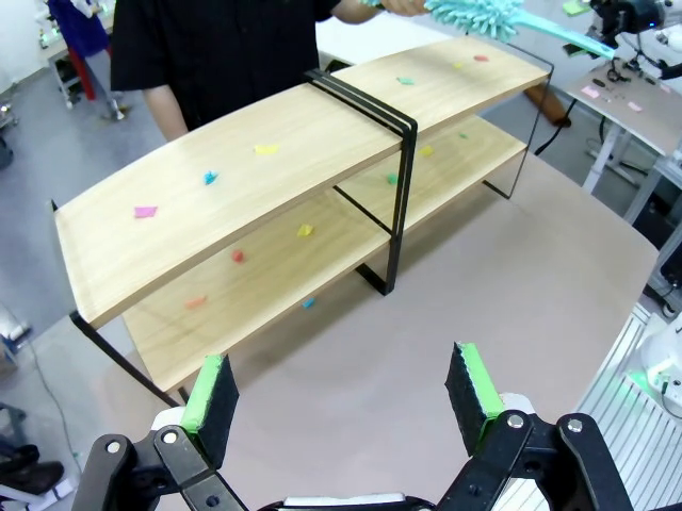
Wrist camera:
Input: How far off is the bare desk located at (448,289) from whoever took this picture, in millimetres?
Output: 711
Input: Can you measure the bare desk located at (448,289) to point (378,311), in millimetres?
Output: 142
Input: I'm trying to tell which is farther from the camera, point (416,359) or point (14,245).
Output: point (14,245)
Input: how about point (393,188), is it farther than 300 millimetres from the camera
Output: Yes
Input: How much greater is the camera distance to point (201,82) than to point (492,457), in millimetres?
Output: 592
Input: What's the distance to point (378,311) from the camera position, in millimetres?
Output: 687
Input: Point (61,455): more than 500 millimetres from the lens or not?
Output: Yes
